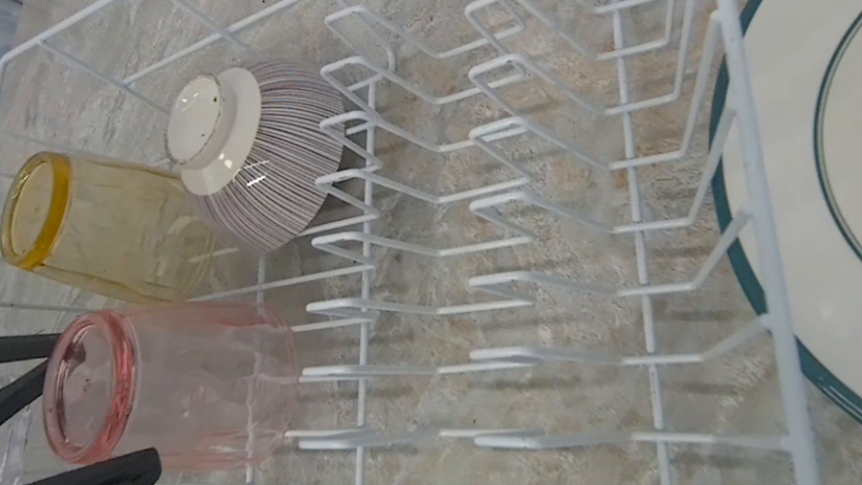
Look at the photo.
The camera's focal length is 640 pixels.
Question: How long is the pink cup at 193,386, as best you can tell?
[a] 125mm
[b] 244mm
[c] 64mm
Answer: a

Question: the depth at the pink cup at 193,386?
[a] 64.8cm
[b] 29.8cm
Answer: b

